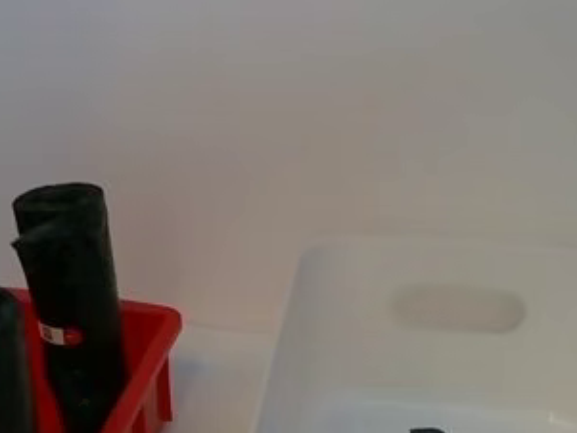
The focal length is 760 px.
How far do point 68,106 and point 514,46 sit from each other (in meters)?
0.298

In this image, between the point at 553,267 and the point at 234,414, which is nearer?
the point at 553,267

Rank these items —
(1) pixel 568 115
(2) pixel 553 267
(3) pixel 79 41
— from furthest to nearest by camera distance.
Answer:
(3) pixel 79 41 → (1) pixel 568 115 → (2) pixel 553 267

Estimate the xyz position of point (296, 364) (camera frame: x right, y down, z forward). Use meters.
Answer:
(0.004, 0.084, 0.426)

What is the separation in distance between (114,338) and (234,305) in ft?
0.560

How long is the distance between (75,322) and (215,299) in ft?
0.619

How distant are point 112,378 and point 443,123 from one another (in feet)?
0.841

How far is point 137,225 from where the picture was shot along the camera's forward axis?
55.7 centimetres

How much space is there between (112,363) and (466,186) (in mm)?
251

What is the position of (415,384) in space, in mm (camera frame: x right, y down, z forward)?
(79, 106, 480)

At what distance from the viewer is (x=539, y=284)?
1.461 ft

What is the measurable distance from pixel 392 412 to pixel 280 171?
0.174m

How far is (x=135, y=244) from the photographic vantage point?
56.4 centimetres

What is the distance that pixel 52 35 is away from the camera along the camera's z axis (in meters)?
0.507

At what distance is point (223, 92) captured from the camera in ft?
1.650

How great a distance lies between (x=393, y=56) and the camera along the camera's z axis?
47.4 cm

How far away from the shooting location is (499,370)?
1.535 ft

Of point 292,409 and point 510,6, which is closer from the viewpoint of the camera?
point 292,409

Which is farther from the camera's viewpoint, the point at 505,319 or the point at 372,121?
the point at 372,121

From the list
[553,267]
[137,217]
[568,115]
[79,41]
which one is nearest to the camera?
[553,267]

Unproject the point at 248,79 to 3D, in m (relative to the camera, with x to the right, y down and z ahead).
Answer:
(-0.027, -0.090, 0.496)

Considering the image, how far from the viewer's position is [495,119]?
0.479m

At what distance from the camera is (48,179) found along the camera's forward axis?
21.79 inches
